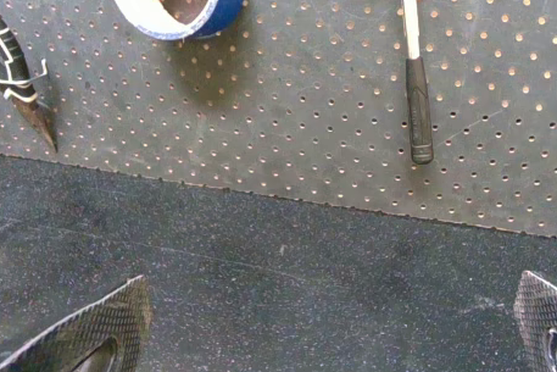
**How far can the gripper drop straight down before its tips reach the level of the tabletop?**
The drop is 6.4 inches.

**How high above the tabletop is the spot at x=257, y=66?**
It's 5.1 inches up.

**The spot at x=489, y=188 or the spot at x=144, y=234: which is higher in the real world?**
It's the spot at x=489, y=188.

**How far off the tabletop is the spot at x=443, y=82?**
Its height is 5.1 inches.

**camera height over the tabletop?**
It's 9.4 inches up.

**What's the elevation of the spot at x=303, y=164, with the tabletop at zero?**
It's 1.5 inches up.

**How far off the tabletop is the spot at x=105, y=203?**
It's 0.0 inches up.

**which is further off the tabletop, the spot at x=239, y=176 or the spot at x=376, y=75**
It's the spot at x=376, y=75.

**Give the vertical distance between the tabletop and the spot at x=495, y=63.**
Its height is 5.8 inches.

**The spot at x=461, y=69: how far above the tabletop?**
It's 5.5 inches up.

